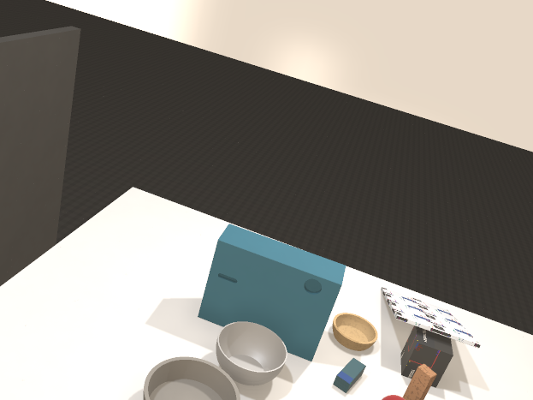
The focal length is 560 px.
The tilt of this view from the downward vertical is 65 deg.
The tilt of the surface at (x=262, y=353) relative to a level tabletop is 49 deg.
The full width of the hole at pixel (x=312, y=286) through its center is 0.024 m.
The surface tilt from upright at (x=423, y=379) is 0 deg.
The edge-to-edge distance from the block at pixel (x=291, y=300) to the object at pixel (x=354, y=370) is 0.042 m.
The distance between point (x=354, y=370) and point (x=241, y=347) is 0.157 m.
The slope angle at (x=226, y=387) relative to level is 82 deg.
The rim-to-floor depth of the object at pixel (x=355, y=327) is 0.018 m.
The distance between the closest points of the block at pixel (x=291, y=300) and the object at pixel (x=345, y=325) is 0.026 m.
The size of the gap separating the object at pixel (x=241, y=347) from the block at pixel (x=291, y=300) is 0.021 m.
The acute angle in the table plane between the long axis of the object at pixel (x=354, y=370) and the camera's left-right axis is 56 deg.
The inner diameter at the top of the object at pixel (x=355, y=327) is 0.062 m.
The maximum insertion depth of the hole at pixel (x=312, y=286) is 0.007 m.
